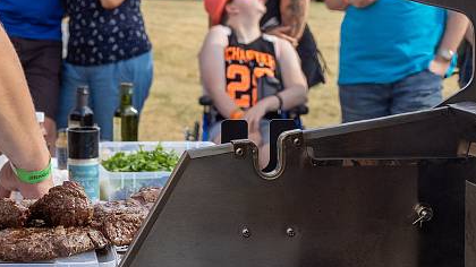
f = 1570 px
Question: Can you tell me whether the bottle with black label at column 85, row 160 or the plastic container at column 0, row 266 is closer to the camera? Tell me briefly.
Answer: The plastic container is in front.

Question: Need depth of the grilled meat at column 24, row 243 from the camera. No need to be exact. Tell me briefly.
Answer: Estimated at 3.2 m.

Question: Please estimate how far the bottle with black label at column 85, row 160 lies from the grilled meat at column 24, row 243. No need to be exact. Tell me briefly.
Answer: I'd say 0.6 m.

